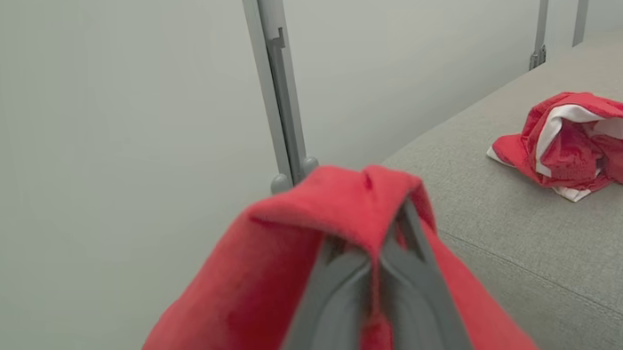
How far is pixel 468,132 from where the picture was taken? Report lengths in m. 0.627
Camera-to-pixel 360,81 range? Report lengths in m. 0.922
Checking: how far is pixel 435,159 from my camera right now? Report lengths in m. 0.585
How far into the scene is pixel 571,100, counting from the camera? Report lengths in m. 0.402
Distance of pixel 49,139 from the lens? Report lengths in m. 0.583
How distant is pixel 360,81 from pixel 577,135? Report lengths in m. 0.552
